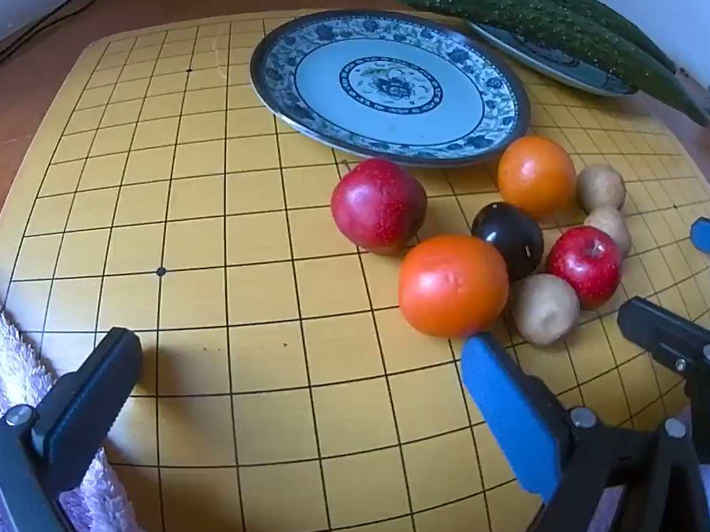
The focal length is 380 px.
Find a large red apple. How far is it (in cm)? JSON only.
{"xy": [378, 203], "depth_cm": 11.5}
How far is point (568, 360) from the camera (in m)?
0.109
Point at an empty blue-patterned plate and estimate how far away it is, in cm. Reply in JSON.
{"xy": [389, 86], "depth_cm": 19.2}
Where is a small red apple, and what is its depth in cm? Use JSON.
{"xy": [584, 265], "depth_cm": 10.4}
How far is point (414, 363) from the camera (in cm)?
11.2
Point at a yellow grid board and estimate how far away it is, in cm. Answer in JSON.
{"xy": [216, 198], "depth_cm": 15.1}
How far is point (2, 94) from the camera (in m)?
0.223
